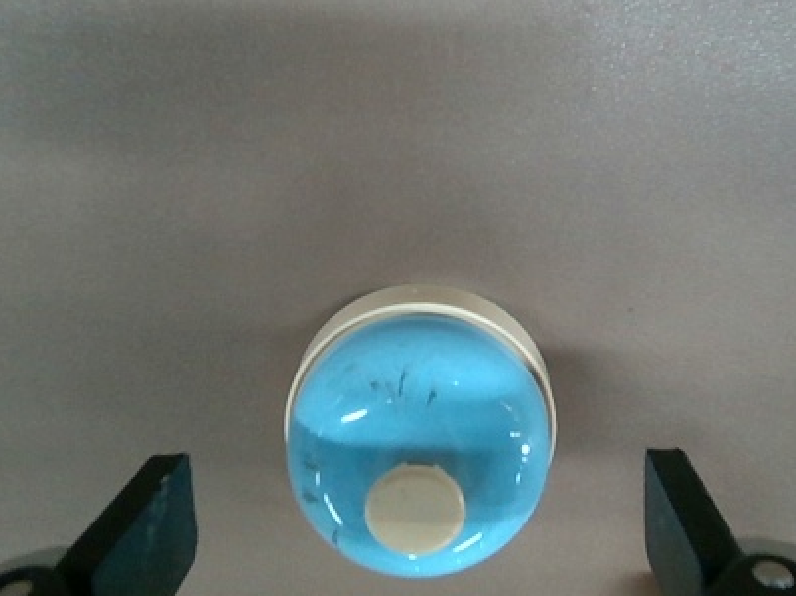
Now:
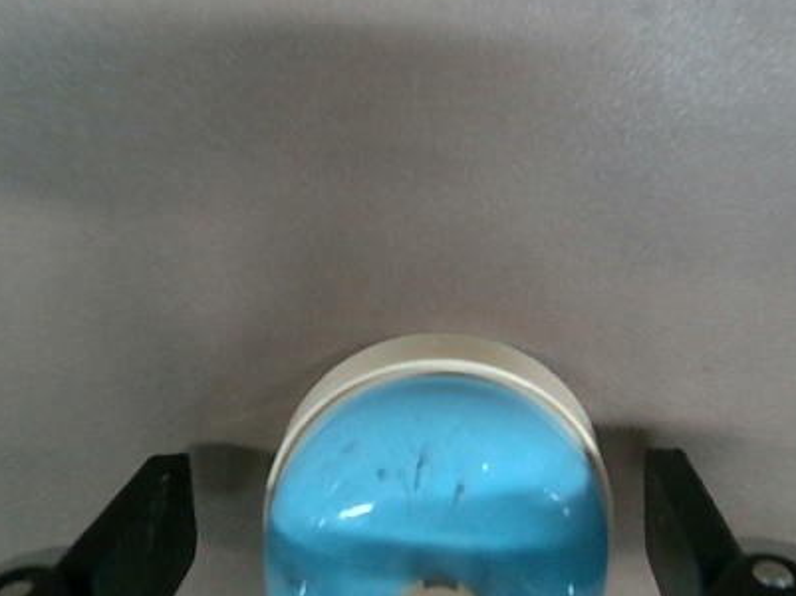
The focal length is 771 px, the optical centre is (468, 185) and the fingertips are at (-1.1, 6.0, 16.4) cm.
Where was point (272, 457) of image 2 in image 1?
[290, 383]
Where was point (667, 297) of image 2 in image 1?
[601, 254]
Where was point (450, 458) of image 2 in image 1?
[425, 374]
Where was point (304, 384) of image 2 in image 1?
[313, 326]
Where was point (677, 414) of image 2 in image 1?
[609, 345]
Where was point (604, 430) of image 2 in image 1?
[551, 359]
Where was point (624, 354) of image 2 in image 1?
[566, 299]
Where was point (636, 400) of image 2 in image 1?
[575, 335]
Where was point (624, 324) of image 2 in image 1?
[565, 276]
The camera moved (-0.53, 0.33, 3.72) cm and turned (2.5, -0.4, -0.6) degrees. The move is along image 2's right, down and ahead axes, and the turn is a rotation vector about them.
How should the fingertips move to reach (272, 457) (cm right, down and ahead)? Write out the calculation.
Same point in image 1: (290, 383)
Lens distortion: small
With the camera's turn undone = (290, 383) rotated by (-2.5, 0.4, 0.6) degrees = (291, 417)
Shift in y = 417 - 457 = -40 px
Pixels from centre = 417 - 185 = 232 px
Depth = (focal length · move down - pixels from centre · move ahead) / shift = (771 · 0.33 - 232 · 3.72) / (-40) = (254.43 - 863.04) / (-40) = -608.61 / (-40) = 15.2 cm
Right of the camera = (x - centre x) · depth / focal length = (272 - 468) · 15.2 / 771 = -3.9 cm
Down from the camera = (y - centre y) · depth / focal length = (457 - 185) · 15.2 / 771 = 5.4 cm
Offset = (right, down, depth) - fingertips = (-3.9, 5.4, 15.2) - (-1.1, 6.0, 16.4) = (-2.8, -0.6, -1.2) cm
Is that point where the fingertips would close? maybe
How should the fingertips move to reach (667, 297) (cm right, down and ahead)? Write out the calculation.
Same point in image 1: (601, 254)
Lens distortion: small
With the camera's turn undone = (601, 254) rotated by (-2.5, 0.4, 0.6) degrees = (606, 290)
Shift in x = 606 - 667 = -61 px
Pixels from centre = 606 - 468 = 138 px
Depth = (focal length · move right - pixels from centre · move ahead) / shift = (771 · (-0.53) - 138 · 3.72) / (-61) = (-408.63 - 513.36) / (-61) = -921.99 / (-61) = 15.1 cm
Right of the camera = (x - centre x) · depth / focal length = (667 - 468) · 15.1 / 771 = 3.9 cm
Down from the camera = (y - centre y) · depth / focal length = (297 - 185) · 15.1 / 771 = 2.2 cm
Offset = (right, down, depth) - fingertips = (3.9, 2.2, 15.1) - (-1.1, 6.0, 16.4) = (5.0, -3.8, -1.3) cm
Is that point where the fingertips would close? no
